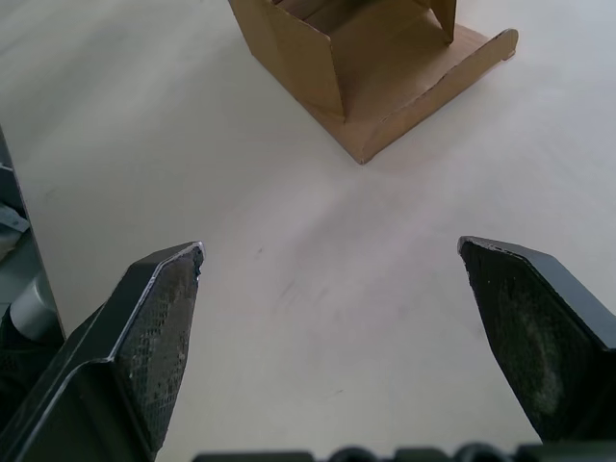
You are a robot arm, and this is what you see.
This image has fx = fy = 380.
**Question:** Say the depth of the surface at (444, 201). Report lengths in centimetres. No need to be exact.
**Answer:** 16 centimetres

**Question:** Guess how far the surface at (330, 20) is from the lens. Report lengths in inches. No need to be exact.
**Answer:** 10 inches

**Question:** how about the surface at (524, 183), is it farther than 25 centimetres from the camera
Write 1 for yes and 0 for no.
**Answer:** 0

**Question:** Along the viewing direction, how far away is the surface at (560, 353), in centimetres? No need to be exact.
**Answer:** 6 centimetres

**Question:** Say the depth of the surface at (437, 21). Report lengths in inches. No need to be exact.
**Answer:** 9 inches

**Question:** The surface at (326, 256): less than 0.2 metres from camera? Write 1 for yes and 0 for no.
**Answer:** 1

